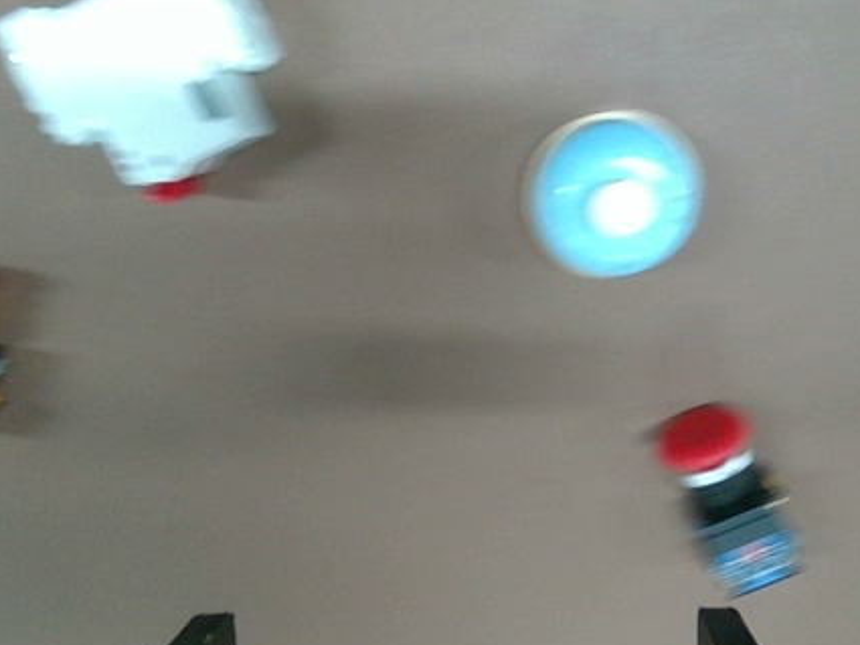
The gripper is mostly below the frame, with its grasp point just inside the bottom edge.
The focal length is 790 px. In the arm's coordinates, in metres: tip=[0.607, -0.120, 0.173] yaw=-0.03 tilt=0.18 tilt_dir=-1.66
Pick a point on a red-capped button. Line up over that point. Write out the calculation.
Red-capped button: at (709, 435)
Where the gripper would land: (493, 357)
Error right in the image ≈ 0.089 m
Error up in the image ≈ -0.027 m
Image right, in the arm's axes = (cos(yaw), sin(yaw)) = (cos(-0.03), sin(-0.03)) = (1.000, -0.030)
Image up, in the arm's axes = (-sin(yaw), cos(yaw)) = (0.030, 1.000)
Move = error right * image right + error up * image up = 0.089 * (1.000, -0.030) + (-0.027) * (0.030, 1.000) = (0.088, -0.030) m
New position = tip + move = (0.607, -0.120) + (0.088, -0.030) = (0.695, -0.150) m
Length of the move = sqrt(0.088^2 + (-0.030)^2) = 0.093 m
Lined up already (within 0.02 m)? 0.093 >= 0.02, so no
